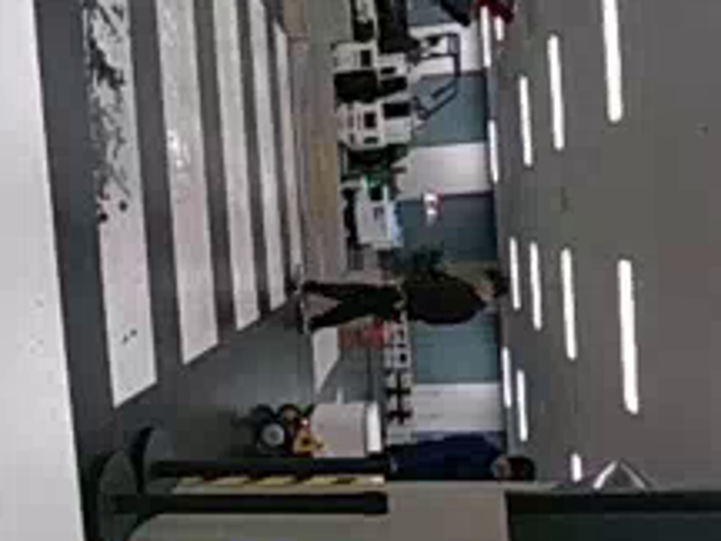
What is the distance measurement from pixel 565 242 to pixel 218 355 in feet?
19.426

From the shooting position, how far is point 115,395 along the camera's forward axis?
2.361 m

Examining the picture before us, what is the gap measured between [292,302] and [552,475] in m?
6.060

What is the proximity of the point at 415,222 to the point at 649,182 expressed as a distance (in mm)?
6274

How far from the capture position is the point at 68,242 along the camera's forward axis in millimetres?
2086

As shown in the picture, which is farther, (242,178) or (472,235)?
(472,235)

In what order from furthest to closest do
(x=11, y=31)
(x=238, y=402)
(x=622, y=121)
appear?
(x=622, y=121), (x=238, y=402), (x=11, y=31)

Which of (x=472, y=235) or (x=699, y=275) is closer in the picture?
(x=699, y=275)

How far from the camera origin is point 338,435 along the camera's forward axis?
457.7cm

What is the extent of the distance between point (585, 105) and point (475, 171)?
4.292 metres

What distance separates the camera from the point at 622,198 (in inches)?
247.35

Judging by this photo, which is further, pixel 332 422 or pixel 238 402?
pixel 332 422

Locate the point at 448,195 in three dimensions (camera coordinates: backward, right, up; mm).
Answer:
(-11601, 1320, 1172)

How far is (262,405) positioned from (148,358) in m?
1.934

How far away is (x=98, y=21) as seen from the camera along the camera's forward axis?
7.847 feet

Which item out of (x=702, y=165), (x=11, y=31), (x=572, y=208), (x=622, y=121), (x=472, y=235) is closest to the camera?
(x=11, y=31)

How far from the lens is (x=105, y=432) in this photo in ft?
7.442

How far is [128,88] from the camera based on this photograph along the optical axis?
8.583 ft

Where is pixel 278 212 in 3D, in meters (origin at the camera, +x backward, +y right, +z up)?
(-5.507, -0.639, 0.446)

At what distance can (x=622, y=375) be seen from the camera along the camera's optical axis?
6619 mm

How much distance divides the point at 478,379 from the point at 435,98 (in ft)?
15.104

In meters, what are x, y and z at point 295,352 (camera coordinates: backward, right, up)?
(-5.824, -0.541, -0.657)

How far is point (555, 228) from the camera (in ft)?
29.938
